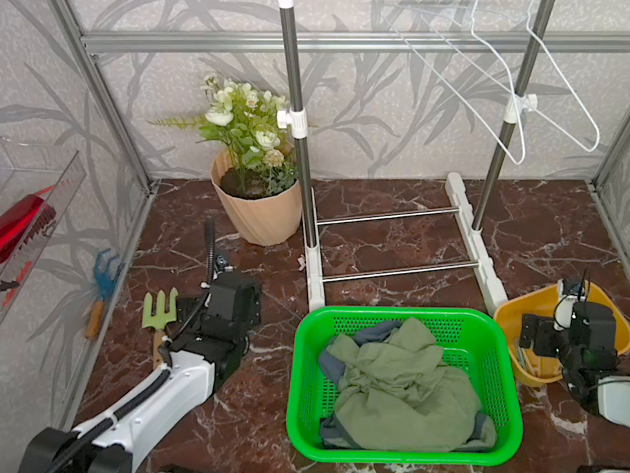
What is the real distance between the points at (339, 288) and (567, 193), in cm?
63.7
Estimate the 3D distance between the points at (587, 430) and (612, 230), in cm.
52.8
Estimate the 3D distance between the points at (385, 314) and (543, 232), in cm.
48.4
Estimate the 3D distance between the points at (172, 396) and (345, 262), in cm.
58.1
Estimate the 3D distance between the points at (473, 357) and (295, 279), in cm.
40.1
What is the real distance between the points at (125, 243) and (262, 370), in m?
0.516
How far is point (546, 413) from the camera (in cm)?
85.9
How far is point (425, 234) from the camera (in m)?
1.128
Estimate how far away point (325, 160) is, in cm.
123.0
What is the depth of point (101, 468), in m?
0.417
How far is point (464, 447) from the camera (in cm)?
75.3
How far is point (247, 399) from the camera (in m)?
0.877
